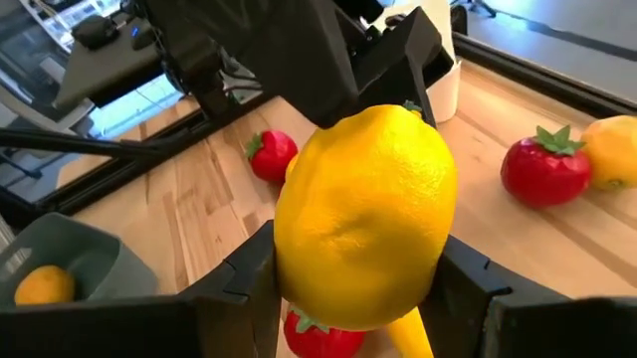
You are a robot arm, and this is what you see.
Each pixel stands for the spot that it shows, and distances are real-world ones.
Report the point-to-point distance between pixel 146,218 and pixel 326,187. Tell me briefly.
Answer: Just about 491 mm.
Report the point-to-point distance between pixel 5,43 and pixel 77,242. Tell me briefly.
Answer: Just about 1931 mm.
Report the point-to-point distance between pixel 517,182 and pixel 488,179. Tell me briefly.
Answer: Just about 55 mm.
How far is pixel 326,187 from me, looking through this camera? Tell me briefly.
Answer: Roughly 78 mm from the viewpoint.
